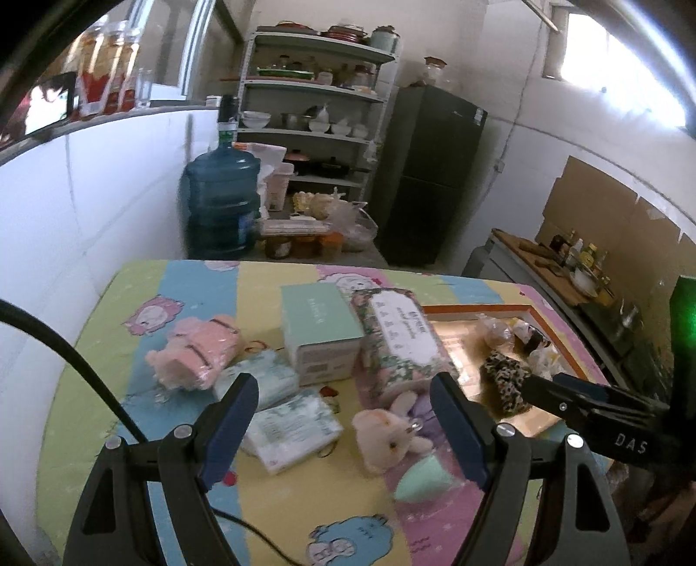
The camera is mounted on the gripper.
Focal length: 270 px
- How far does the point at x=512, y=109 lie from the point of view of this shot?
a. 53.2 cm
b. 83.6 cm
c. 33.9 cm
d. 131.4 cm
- d.
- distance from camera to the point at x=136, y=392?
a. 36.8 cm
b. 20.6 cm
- b.
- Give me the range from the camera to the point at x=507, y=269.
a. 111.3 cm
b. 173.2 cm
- a.
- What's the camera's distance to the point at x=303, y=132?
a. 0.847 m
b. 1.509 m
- b.
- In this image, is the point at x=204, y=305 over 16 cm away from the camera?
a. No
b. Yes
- b.
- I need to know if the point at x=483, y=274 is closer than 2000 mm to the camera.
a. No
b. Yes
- b.
